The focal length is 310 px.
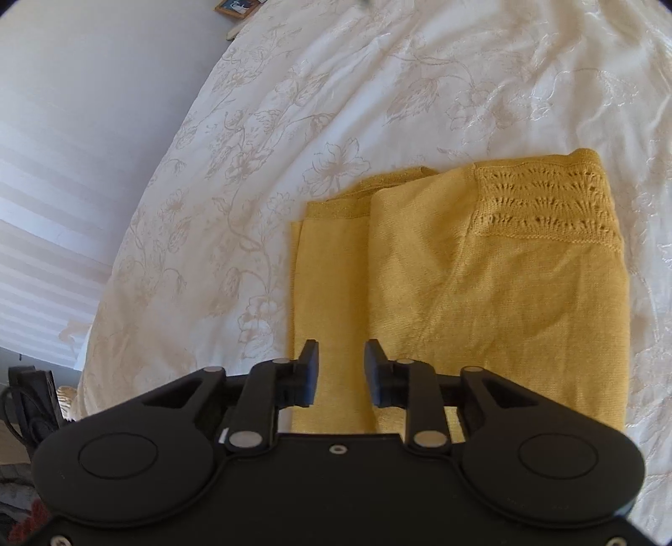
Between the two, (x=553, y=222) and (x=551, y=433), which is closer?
(x=551, y=433)

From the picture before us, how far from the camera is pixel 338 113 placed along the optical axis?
0.960 feet

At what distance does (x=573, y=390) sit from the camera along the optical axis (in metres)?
0.121

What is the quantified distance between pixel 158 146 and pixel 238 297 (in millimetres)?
1095

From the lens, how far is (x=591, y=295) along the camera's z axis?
0.424 feet

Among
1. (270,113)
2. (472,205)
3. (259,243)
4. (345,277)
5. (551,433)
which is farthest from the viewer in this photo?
(270,113)

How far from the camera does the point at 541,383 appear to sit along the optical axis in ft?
0.439

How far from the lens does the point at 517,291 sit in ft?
0.513

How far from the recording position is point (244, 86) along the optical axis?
44.3 cm

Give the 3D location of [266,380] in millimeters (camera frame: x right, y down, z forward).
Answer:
(-22, 30, 83)

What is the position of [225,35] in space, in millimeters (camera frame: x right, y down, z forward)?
(-565, -1168, 1085)

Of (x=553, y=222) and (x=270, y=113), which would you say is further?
(x=270, y=113)

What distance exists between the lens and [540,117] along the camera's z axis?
6.93 inches

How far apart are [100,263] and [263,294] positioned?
104.3 centimetres

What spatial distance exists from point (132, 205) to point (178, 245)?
84.7cm

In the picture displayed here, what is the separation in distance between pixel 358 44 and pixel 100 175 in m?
1.044

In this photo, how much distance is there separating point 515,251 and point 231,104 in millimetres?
489

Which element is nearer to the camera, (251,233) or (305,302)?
(305,302)

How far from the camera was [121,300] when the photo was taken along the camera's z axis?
42.1cm

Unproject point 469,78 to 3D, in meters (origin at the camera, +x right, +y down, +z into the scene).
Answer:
(0.114, -0.176, 0.219)

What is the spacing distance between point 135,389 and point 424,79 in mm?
500

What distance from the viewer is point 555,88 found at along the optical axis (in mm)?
171

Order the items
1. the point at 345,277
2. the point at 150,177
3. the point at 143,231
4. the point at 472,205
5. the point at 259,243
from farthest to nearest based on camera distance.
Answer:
the point at 150,177
the point at 143,231
the point at 259,243
the point at 345,277
the point at 472,205
